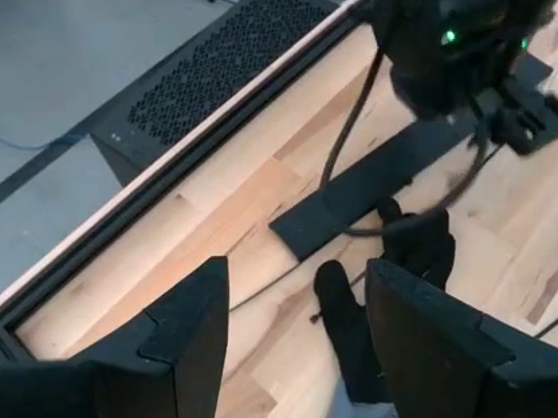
[request] The surface at (185, 2) from the surface at (550, 161), distance in cm? Leave out the unit.
[reply] 178.2
[request] Looking at this photo, what's the depth of the surface at (23, 56) in cm? Leave out the unit.
[reply] 175.0
[request] Is the surface at (149, 114) more remote from the camera than the surface at (262, 280)? Answer yes or no.
[reply] Yes.
[request] closest to cam between the surface at (98, 196) and the surface at (267, 391)?
[reply] surface at (267, 391)
[request] How far is the surface at (550, 161) from me, looking through this camera in cm? Leave out the unit.
[reply] 48.2
